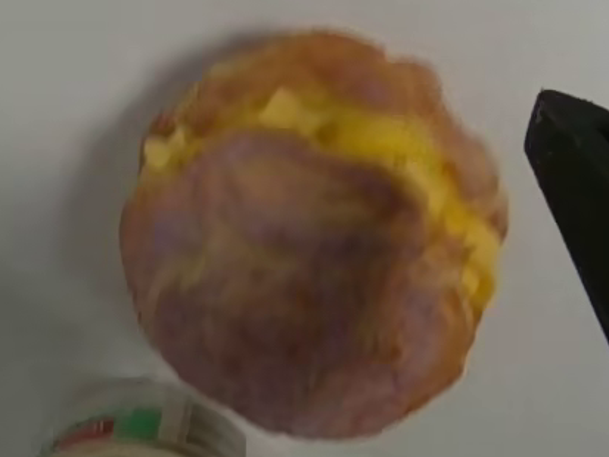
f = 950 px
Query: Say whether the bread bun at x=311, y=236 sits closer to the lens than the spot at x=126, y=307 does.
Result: Yep.
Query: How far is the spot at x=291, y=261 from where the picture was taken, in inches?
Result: The camera is 6.5 in from the spot at x=291, y=261.
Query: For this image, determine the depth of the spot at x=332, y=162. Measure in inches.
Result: 6.6 in or so.
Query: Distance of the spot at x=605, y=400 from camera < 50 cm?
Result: Yep.
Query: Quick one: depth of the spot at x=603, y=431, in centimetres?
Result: Roughly 23.9 cm from the viewpoint.
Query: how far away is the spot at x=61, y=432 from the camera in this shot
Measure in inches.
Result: I'd estimate 8.2 in.
